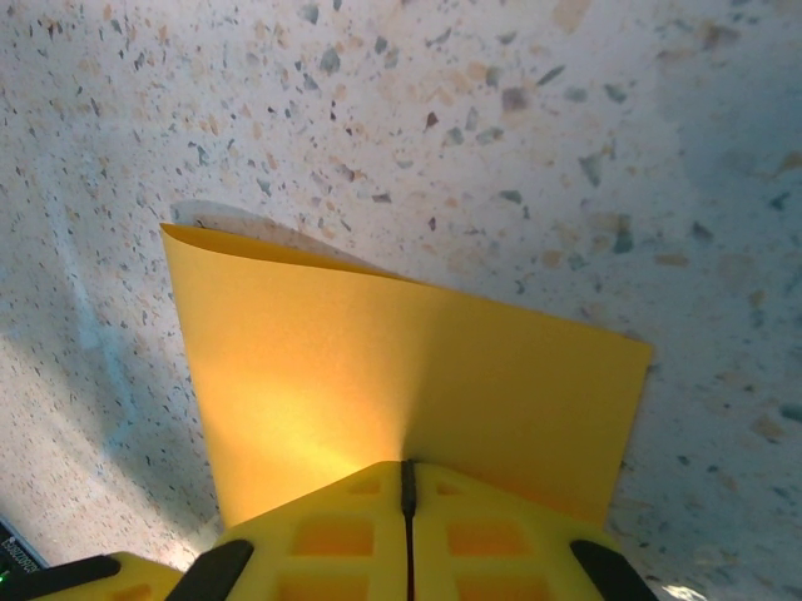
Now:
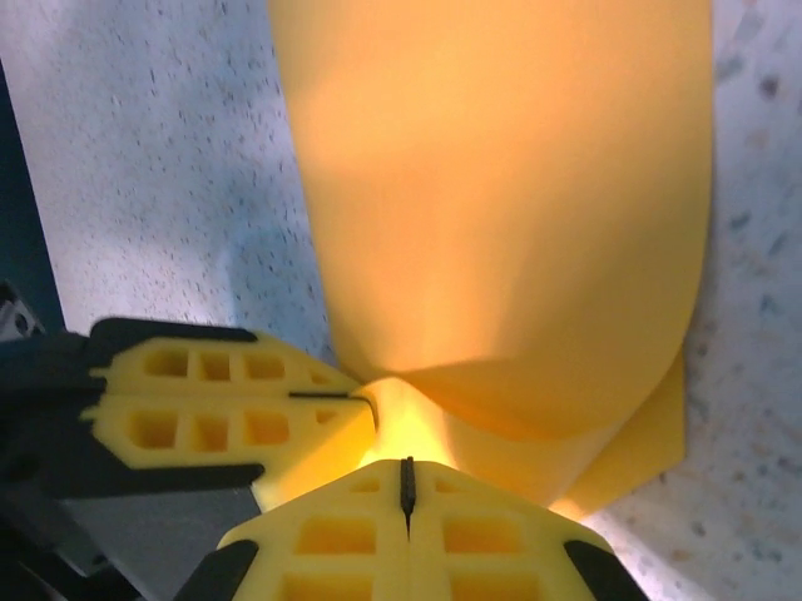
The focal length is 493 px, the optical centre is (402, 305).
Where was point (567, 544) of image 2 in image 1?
on the gripper
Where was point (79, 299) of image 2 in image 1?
out of view
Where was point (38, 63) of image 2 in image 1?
out of view
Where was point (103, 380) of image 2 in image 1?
out of view
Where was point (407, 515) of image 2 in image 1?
on the gripper
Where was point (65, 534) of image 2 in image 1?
out of view
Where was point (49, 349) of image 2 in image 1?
out of view
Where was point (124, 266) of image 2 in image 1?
out of view
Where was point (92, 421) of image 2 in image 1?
out of view
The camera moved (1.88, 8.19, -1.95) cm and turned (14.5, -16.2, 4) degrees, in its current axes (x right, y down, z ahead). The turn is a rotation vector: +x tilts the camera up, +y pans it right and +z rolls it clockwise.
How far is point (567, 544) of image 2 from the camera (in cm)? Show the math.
In image 1: it moves with the camera, so can't triangulate
Depth ≈ 6.1 cm
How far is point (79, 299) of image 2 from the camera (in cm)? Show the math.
In image 1: out of view, so can't triangulate
Depth ≈ 43.2 cm
